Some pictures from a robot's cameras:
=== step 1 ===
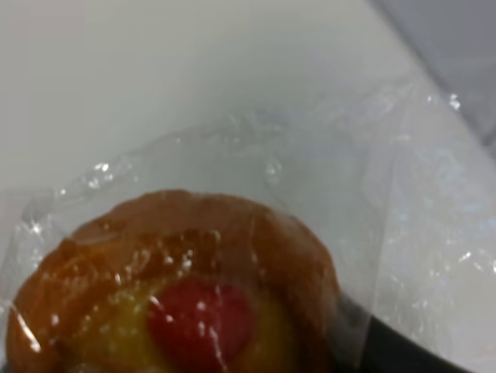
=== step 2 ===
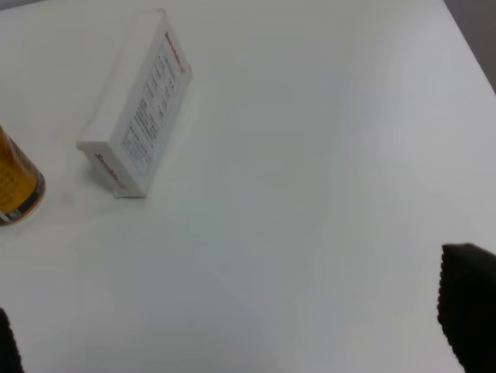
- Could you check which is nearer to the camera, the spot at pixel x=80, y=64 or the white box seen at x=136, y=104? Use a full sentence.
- Between the spot at pixel x=80, y=64 and the white box seen at x=136, y=104, the one more in the foreground is the white box seen at x=136, y=104.
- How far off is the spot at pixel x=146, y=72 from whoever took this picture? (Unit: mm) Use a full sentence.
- The spot at pixel x=146, y=72 has a depth from the camera of 445 millimeters.
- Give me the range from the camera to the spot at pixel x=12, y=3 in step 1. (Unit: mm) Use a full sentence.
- The distance from the camera to the spot at pixel x=12, y=3 in step 1 comes out to 443 millimeters.
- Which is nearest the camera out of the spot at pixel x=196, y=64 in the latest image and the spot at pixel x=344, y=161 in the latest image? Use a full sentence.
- From the camera's viewpoint, the closer of the spot at pixel x=196, y=64 in the latest image and the spot at pixel x=344, y=161 in the latest image is the spot at pixel x=344, y=161 in the latest image.
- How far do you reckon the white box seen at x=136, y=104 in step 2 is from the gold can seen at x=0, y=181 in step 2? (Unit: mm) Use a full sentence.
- A straight line from the white box seen at x=136, y=104 in step 2 to the gold can seen at x=0, y=181 in step 2 would be 125 millimeters long.
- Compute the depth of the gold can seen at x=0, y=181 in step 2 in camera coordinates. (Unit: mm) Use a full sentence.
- The gold can seen at x=0, y=181 in step 2 is at a depth of 420 millimeters.
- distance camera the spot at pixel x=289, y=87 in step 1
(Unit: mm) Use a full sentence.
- The camera sees the spot at pixel x=289, y=87 in step 1 at a depth of 448 millimeters.
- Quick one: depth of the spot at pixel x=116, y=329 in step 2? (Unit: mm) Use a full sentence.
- The spot at pixel x=116, y=329 in step 2 appears at a camera distance of 376 millimeters.
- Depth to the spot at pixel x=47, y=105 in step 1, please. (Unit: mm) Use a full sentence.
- The camera depth at the spot at pixel x=47, y=105 in step 1 is 404 millimeters.
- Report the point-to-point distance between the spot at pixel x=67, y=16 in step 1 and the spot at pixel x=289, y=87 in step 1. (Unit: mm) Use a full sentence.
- The vector from the spot at pixel x=67, y=16 in step 1 to the spot at pixel x=289, y=87 in step 1 has a length of 198 millimeters.
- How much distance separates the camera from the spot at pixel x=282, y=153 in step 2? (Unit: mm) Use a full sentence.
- The spot at pixel x=282, y=153 in step 2 lies at roughly 453 millimeters from the camera.
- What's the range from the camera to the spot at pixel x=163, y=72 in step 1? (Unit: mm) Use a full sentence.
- In camera coordinates, the spot at pixel x=163, y=72 in step 1 has a depth of 433 millimeters.
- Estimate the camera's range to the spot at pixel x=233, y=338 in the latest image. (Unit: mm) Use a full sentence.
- The spot at pixel x=233, y=338 in the latest image is at a depth of 358 millimeters.
